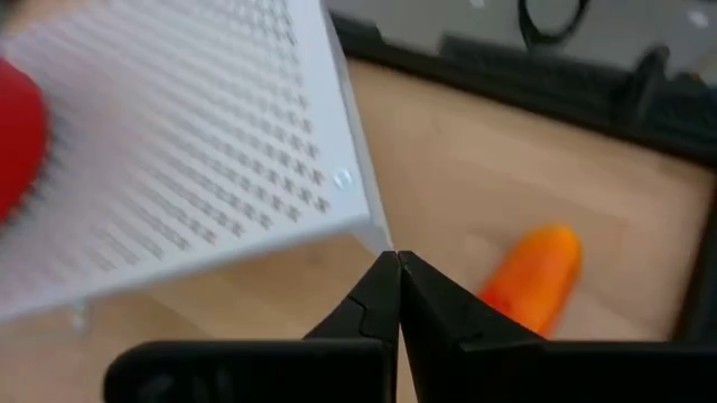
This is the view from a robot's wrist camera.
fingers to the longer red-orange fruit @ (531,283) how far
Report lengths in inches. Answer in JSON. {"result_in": 7}
